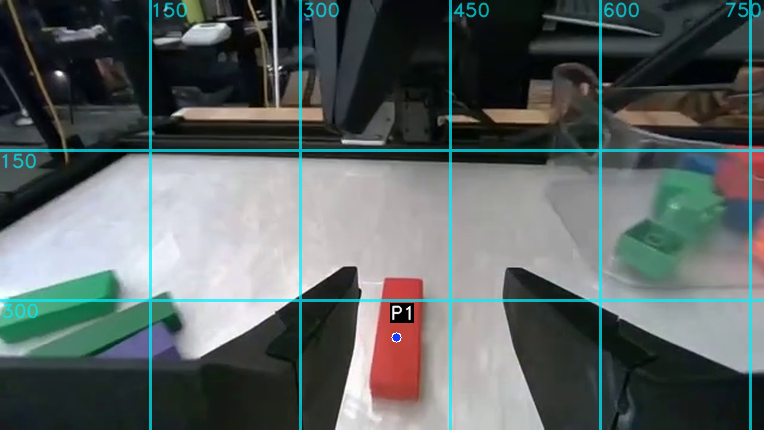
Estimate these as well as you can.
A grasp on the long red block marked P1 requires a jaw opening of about 0.03 m.
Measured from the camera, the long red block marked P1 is 0.22 m away.
